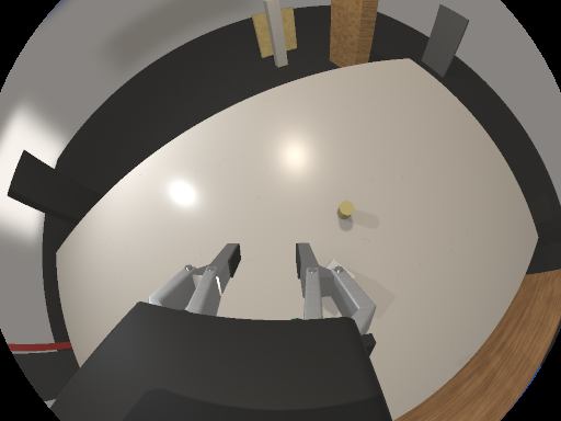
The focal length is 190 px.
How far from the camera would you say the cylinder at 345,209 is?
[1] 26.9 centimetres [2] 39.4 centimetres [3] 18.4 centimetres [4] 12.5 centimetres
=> [1] 26.9 centimetres
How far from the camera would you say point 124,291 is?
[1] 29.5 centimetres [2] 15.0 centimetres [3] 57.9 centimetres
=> [1] 29.5 centimetres
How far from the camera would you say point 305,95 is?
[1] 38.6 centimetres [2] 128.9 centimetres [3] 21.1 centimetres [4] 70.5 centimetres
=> [1] 38.6 centimetres
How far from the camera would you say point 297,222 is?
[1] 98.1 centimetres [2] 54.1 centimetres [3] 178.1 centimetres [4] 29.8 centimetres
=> [4] 29.8 centimetres
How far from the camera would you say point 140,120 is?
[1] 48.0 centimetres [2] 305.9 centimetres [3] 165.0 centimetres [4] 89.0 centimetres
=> [3] 165.0 centimetres
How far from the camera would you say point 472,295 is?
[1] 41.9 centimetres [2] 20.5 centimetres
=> [2] 20.5 centimetres
